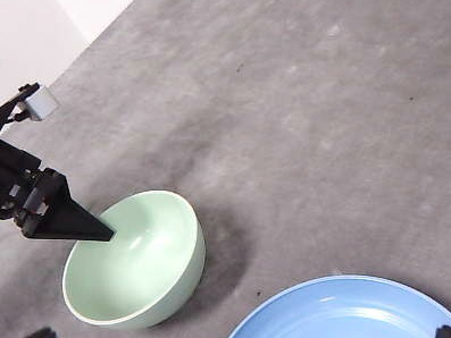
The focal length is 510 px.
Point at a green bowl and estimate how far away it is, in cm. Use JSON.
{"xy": [124, 284], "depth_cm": 50.1}
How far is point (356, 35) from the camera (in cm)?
59.1
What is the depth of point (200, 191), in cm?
54.4
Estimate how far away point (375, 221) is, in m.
0.434
